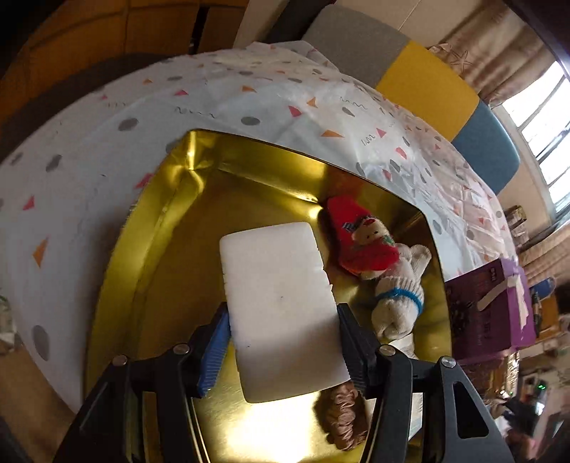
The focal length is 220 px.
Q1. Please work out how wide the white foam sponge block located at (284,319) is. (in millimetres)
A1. 55 millimetres.

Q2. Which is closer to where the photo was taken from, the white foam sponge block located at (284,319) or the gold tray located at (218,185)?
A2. The white foam sponge block.

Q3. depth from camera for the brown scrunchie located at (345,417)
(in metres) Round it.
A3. 0.12 metres.

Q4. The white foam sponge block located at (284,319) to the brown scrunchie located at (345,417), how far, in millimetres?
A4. 106 millimetres.

